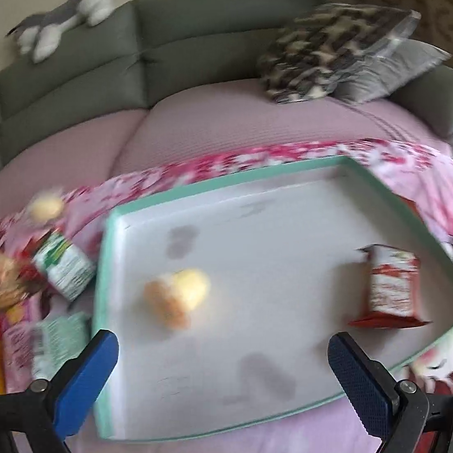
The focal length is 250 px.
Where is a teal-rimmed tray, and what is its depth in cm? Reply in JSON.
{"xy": [104, 256], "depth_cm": 21.6}
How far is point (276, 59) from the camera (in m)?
0.438
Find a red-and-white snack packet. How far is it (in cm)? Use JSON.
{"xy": [391, 287], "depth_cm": 15.4}
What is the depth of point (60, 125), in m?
0.743
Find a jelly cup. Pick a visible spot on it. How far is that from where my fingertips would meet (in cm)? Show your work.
Where the fingertips would meet: pixel (222, 327), depth: about 12.9 cm
Jelly cup: pixel (178, 297), depth: about 16.5 cm
Forward = object depth - fingertip depth = 16.5 - 12.9 = 3.6 cm
Right of the fingertips: about -2.9 cm
Down from the fingertips: about -1.0 cm
Straight-line distance = sqrt(forward^2 + right^2 + down^2) = sqrt(3.6^2 + (-2.9)^2 + (-1.0)^2) = 4.7 cm
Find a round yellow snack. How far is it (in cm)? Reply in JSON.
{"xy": [46, 209], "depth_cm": 30.6}
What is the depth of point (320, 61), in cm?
37.7
